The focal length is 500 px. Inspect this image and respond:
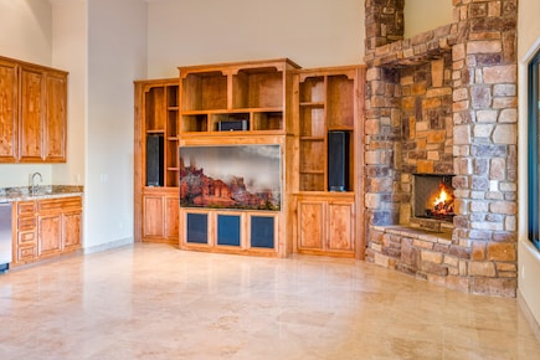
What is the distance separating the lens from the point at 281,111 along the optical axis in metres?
7.36

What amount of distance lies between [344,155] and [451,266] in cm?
225

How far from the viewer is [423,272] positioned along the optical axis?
6.10m

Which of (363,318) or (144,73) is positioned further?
(144,73)

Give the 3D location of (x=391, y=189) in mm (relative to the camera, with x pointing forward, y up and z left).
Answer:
(7206, -122, -1690)

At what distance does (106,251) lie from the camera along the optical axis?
770cm

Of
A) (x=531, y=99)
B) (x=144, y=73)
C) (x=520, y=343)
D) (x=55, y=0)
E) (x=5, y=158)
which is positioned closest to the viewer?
(x=520, y=343)

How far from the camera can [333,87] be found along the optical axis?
7.71m

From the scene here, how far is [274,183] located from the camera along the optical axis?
24.0ft

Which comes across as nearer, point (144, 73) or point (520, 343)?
point (520, 343)

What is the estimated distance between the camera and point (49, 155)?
7049mm

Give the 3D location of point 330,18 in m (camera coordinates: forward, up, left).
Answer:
(7.71, 2.50, -0.93)

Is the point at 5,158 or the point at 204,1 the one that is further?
the point at 204,1

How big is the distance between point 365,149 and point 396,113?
66 centimetres

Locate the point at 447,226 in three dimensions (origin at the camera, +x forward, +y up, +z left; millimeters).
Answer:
(6643, -583, -2246)

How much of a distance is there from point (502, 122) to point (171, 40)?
5.59 m

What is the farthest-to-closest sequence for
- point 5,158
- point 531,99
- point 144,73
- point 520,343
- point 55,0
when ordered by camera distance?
1. point 144,73
2. point 55,0
3. point 5,158
4. point 531,99
5. point 520,343

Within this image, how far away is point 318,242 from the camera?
7.55 metres

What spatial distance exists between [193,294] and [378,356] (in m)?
2.19

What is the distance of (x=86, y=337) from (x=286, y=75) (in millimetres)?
4670

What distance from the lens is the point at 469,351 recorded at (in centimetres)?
393

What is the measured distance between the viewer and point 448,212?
21.9 ft

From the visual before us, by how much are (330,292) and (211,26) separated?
5095 millimetres
